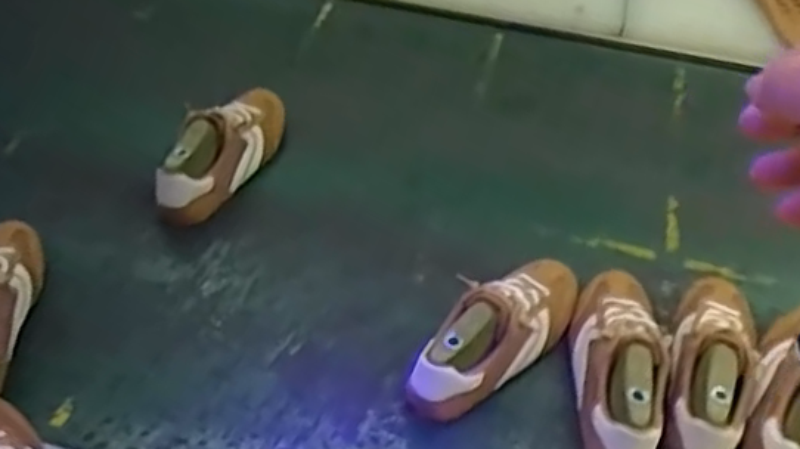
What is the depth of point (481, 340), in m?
0.79
